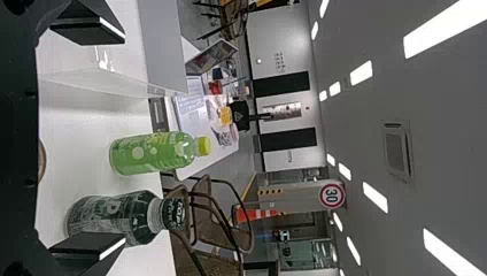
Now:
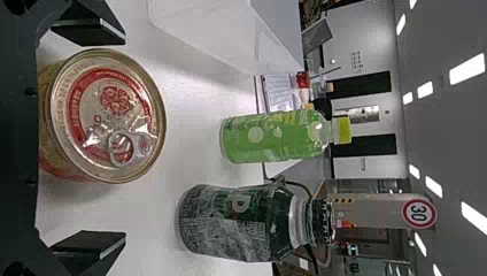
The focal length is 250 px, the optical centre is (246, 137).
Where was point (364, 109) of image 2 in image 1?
[288, 106]
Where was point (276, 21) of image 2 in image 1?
[164, 52]
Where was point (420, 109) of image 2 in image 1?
[333, 106]
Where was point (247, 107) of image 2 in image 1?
[141, 126]
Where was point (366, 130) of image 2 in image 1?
[291, 125]
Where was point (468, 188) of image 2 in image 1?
[367, 170]
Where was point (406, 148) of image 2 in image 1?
[324, 140]
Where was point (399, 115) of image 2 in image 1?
[317, 111]
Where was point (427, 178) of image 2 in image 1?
[340, 165]
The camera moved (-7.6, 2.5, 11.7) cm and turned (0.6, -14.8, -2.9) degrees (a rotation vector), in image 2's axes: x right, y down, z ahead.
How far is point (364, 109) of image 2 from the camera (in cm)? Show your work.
Same point in image 1: (288, 106)
Lens distortion: small
With the camera's turn undone = (288, 106) rotated by (-0.6, 14.8, 2.9) degrees = (361, 110)
Shift in x = 361 − 364 = -3 px, too small to triangulate
Depth ≈ 732.0 cm
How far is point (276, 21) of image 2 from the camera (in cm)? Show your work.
Same point in image 1: (164, 52)
Lens distortion: small
With the camera's turn undone = (164, 52) rotated by (-0.6, 14.8, 2.9) degrees = (236, 57)
Shift in x = 236 − 276 = -40 px
Pixels from centre = 236 − 246 = -10 px
Depth = (focal length × move right − pixels from centre × move ahead) ÷ shift = (250 × (-7.6) − (-10) × 11.7) ÷ (-40) = (-1900 − (-117)) ÷ (-40) = -1783 ÷ (-40) = 44.6 cm
